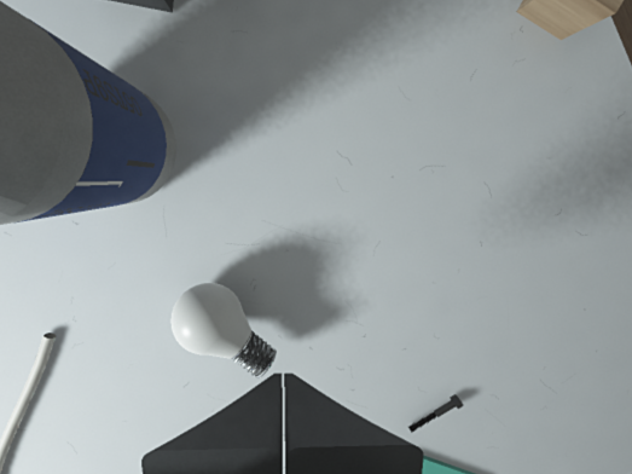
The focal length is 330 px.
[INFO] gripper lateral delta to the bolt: Right 3.4 inches.
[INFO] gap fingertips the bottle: 4.3 inches.
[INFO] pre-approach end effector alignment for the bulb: Left 1.1 inches / up 0.2 inches.
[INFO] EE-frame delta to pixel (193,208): Left 1.8 inches / up 2.2 inches / forward 2.5 inches.
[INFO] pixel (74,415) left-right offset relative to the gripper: Left 4.6 inches.
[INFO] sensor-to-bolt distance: 7.4 inches.
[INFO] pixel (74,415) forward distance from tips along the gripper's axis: 2.2 inches.
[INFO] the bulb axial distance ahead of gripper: 1.2 inches.
